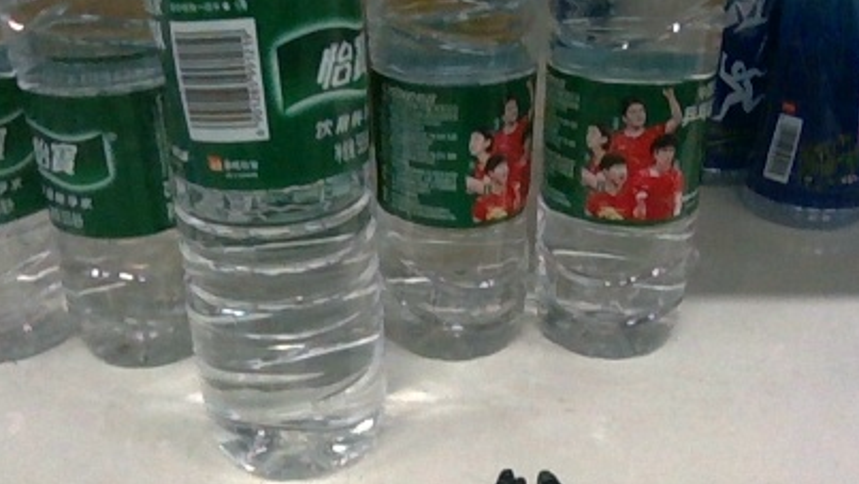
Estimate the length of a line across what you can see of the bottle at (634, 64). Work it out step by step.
Actual size ≈ 5.8 cm
Opposite edges: (550, 55), (713, 74)
Apparent size = √((713 - 550)² + (74 - 55)²) = 164 px
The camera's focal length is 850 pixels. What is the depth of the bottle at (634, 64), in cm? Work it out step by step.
Depth = focal length · actual size / apparent size = 850 · 5.8 / 164 = 30.1 cm
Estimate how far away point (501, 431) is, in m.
0.31
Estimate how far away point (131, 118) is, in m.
0.29
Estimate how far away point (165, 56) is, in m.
0.21
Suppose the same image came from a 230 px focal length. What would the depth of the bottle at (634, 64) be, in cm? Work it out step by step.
Depth = focal length · actual size / apparent size = 230 · 5.8 / 164 = 8.1 cm
